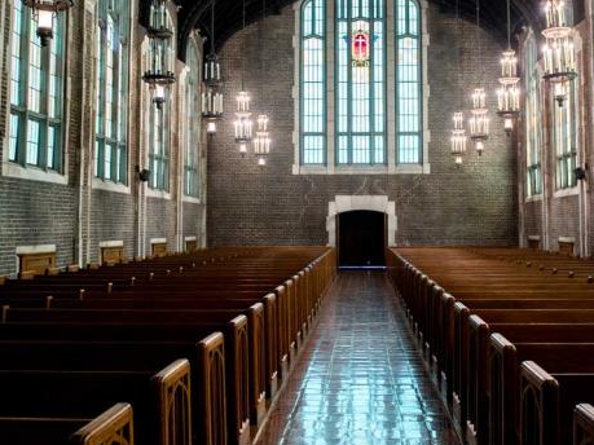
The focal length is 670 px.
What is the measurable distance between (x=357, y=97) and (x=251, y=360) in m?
17.9

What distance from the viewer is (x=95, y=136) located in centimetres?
1329

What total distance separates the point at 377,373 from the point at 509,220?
15.9 meters

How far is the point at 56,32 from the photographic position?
11.8 metres

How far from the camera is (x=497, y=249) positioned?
18.6 metres

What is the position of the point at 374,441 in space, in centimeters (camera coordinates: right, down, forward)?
(52, 145, 446)

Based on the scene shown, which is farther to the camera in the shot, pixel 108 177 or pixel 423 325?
pixel 108 177

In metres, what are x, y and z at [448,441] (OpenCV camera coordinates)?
(1.02, 1.47, 4.46)

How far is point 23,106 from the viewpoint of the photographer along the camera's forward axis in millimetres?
10813

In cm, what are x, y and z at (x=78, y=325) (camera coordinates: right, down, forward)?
(-136, 64, 431)

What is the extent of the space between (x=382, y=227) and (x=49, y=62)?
529 inches

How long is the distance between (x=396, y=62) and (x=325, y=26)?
264cm

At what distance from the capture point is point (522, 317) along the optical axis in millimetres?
4636

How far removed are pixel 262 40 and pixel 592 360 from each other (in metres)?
20.0

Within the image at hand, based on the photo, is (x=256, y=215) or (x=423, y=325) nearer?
(x=423, y=325)

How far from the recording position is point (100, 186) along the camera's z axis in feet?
44.2

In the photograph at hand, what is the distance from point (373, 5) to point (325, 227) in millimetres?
7463

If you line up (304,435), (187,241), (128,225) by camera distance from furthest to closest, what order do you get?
(187,241)
(128,225)
(304,435)

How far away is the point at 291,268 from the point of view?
10293 millimetres

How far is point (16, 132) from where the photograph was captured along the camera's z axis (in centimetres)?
1070

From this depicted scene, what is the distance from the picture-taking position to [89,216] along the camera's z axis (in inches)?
502

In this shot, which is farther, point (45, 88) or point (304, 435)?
point (45, 88)

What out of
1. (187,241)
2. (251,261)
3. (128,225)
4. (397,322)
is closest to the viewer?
(397,322)
